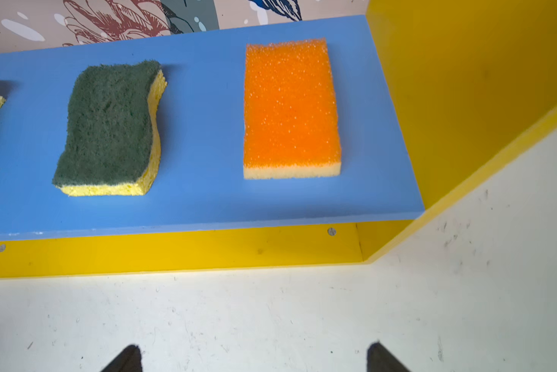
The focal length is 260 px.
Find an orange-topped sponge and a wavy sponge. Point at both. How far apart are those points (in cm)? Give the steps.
Orange-topped sponge: at (291, 119), depth ≈ 18.6 cm
Wavy sponge: at (111, 155), depth ≈ 18.5 cm
Difference across the image ≈ 13.2 cm
Depth difference = 18.6 - 18.5 = 0.1 cm
Total distance = sqrt(difference across the image^2 + depth difference^2) = sqrt(13.2^2 + 0.1^2) = 13.2 cm
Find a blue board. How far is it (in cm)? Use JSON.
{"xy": [10, 205], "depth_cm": 20.2}
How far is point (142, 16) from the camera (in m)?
0.423
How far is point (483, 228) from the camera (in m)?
0.307
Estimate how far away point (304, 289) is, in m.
0.298
